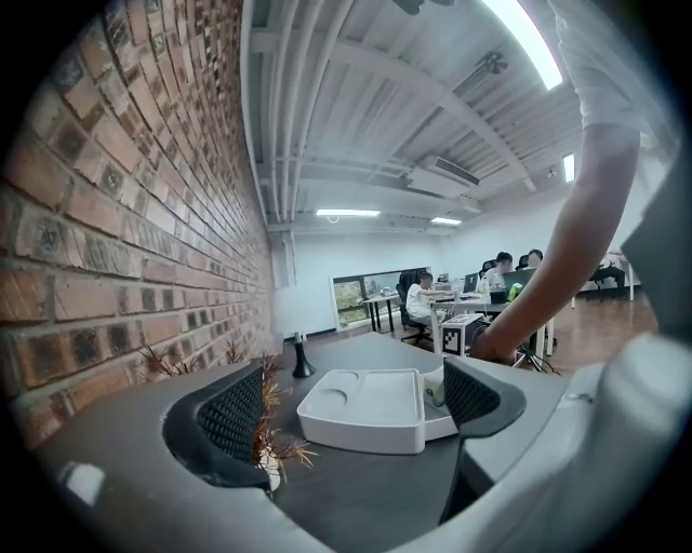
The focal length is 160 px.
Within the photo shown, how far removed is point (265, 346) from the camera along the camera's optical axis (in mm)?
1361

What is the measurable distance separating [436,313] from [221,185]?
2165 mm

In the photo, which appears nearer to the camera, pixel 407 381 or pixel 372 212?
pixel 407 381

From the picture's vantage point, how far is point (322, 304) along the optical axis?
3.92 metres

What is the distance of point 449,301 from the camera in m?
1.62

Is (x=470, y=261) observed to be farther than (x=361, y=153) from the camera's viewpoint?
Yes

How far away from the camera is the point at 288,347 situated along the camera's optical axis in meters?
3.18

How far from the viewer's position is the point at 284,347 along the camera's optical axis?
125.99 inches

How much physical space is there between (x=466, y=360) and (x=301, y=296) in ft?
1.89

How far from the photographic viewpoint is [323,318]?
12.827ft

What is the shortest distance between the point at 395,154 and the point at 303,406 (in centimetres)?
299.0

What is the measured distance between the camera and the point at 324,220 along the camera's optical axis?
3497 millimetres

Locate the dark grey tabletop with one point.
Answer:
(356,487)

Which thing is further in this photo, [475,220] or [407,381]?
[475,220]

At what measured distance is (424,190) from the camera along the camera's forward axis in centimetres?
273.7

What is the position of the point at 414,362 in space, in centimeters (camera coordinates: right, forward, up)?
(25.6, 58.0, -33.5)

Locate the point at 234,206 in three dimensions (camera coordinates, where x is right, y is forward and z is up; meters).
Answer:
(-0.722, 0.844, 0.447)

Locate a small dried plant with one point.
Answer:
[266,432]

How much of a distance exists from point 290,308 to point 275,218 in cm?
315.8
